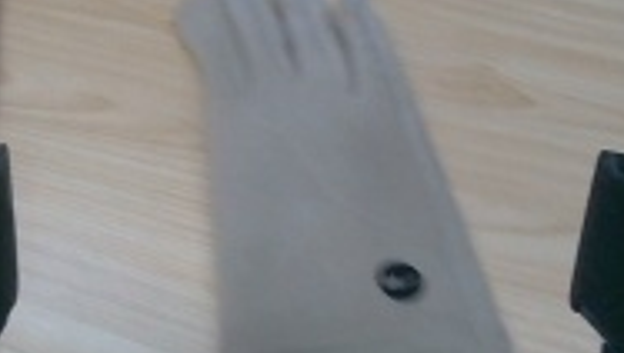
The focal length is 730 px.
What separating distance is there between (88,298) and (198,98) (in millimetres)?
101

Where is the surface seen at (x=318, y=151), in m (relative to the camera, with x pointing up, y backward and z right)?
(0.009, -0.261, 0.002)

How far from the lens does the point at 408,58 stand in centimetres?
32.7

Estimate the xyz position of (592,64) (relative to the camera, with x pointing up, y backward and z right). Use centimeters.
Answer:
(5.0, -33.5, 12.2)

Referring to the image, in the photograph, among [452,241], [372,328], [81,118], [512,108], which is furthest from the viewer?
[512,108]

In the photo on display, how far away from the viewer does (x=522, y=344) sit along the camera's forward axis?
24.2 cm

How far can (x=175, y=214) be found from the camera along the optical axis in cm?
26.0

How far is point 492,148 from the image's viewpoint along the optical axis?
11.64 inches

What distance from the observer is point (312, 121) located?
26.8 cm

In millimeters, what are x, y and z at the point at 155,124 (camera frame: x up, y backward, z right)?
(21, -287, -64)

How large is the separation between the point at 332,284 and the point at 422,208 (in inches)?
1.80

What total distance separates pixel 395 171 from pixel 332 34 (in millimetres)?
78

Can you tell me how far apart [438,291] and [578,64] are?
0.150 m

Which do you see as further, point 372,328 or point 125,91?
point 125,91

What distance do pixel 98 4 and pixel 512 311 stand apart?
0.739 feet

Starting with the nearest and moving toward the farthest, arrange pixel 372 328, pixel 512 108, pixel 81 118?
1. pixel 372 328
2. pixel 81 118
3. pixel 512 108

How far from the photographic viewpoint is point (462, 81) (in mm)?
320

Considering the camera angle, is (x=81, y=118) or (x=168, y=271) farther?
(x=81, y=118)

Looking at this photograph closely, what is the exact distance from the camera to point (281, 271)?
0.235 m

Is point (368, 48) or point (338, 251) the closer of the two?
point (338, 251)

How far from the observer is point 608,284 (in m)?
0.091

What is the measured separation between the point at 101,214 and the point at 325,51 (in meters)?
0.111

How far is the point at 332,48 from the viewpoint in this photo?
0.987 feet
